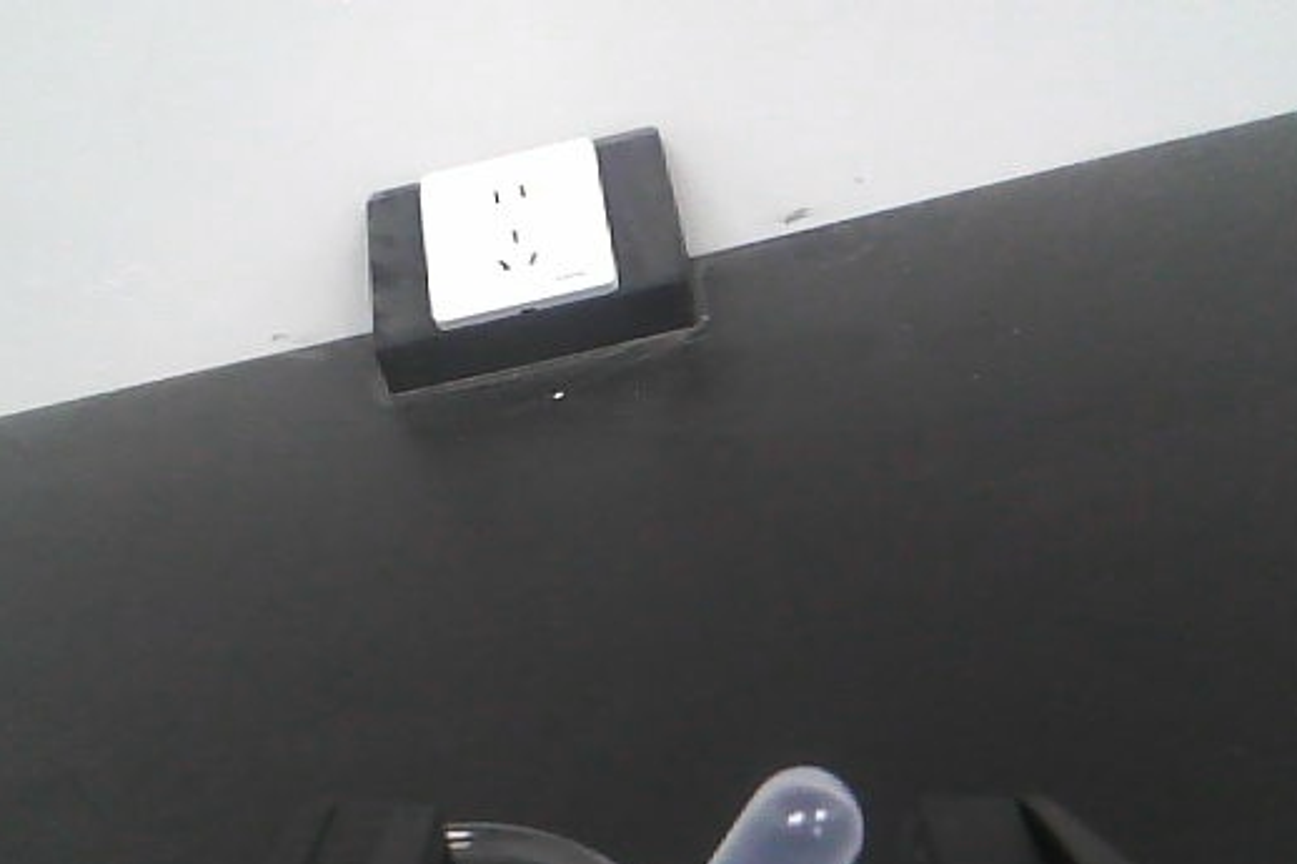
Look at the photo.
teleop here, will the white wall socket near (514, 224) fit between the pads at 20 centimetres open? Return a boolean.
True
